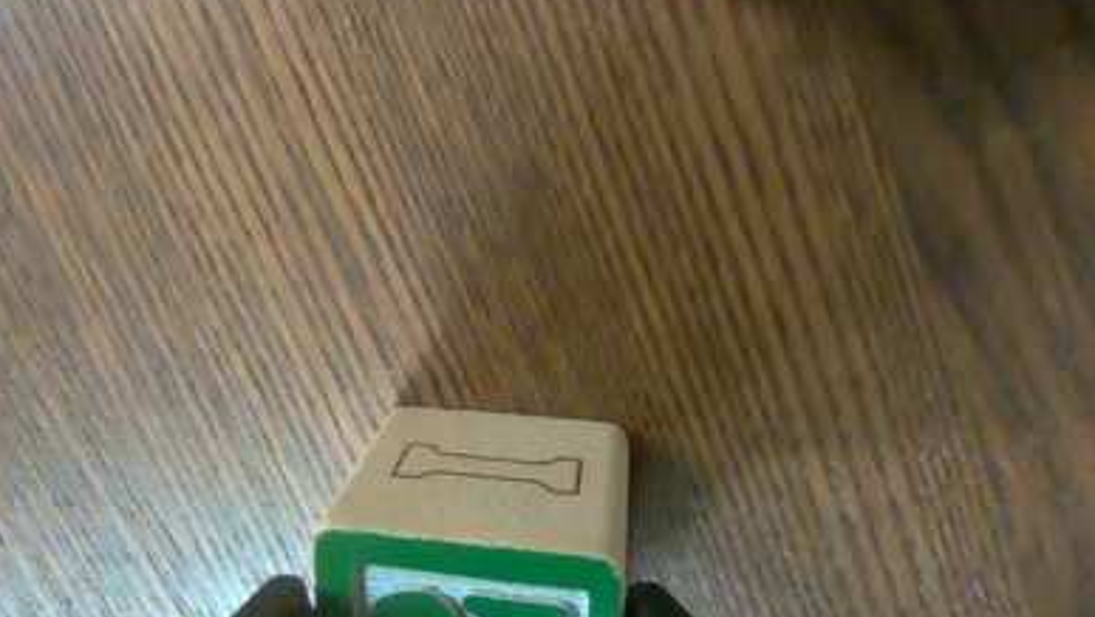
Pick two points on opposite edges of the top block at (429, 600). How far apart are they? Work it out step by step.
Physical size ≈ 2.9 cm
Edge pixels: (318, 593), (620, 612)
Size in the image = √((620 - 318)² + (612 - 593)²) = 303 px
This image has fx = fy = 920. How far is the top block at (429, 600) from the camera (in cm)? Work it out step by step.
Depth = focal length × physical size / size in the image = 920 × 2.9 / 303 = 8.8 cm
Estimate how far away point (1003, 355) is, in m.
0.101
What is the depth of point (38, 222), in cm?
11.9
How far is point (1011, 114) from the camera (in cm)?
9.5
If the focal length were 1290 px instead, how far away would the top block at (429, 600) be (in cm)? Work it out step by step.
Depth = focal length × physical size / size in the image = 1290 × 2.9 / 303 = 12.3 cm
